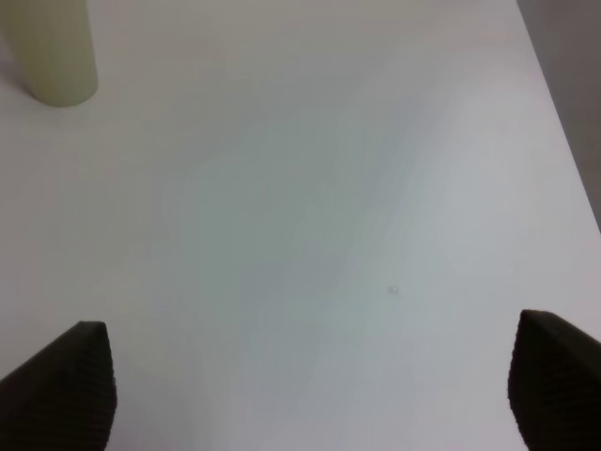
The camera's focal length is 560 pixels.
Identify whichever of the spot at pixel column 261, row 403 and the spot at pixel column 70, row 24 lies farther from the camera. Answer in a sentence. Of the spot at pixel column 261, row 403 and the spot at pixel column 70, row 24, the one with the larger depth is the spot at pixel column 70, row 24.
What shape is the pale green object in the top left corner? It looks like a cylinder with a rounded lower edge.
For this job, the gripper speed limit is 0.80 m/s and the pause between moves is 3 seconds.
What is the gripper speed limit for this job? The gripper speed limit is 0.80 m/s.
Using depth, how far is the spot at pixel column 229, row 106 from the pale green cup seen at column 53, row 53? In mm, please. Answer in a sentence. The segment joining the spot at pixel column 229, row 106 and the pale green cup seen at column 53, row 53 has a length of 149 mm.
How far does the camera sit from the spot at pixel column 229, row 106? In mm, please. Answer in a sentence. As far as I can tell, the spot at pixel column 229, row 106 is 506 mm from the camera.
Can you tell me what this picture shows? A mostly bare, pale tabletop is seen from above, with a yellowish-green object in the top left corner and two dark gripper fingertips at the lower left and right edges.
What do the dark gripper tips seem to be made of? They seem to be made of black plastic or rubber.
